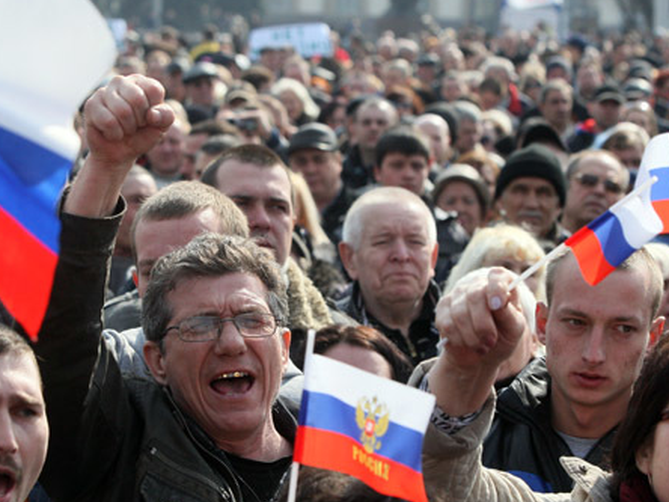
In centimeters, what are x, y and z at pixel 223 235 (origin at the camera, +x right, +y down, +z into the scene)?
(-30, -4, 412)

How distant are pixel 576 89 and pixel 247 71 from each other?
192 inches

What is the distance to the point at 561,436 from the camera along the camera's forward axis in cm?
446

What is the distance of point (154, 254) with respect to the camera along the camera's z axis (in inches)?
192

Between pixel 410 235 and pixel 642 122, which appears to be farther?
pixel 642 122

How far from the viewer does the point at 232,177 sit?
6.08m

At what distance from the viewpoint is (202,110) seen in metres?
13.0

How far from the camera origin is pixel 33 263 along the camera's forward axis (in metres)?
2.97

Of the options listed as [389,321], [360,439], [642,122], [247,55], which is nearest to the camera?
[360,439]

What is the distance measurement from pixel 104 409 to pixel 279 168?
260cm

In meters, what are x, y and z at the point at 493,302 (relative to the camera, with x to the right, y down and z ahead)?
(0.33, 0.11, 3.19)

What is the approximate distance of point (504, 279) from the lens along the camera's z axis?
325cm

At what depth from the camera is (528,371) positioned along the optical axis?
465 cm

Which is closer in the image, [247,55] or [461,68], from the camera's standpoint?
[461,68]

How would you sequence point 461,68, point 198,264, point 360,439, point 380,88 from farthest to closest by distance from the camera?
point 461,68 → point 380,88 → point 198,264 → point 360,439

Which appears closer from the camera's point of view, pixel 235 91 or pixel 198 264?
pixel 198 264

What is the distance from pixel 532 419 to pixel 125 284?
98.5 inches

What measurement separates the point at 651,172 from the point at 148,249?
5.41ft

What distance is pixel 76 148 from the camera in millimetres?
3126

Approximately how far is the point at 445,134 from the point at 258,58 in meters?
11.6

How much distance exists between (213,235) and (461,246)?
4.30m

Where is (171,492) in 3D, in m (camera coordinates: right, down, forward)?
(-0.39, 0.58, 3.66)

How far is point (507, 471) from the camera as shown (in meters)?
4.36
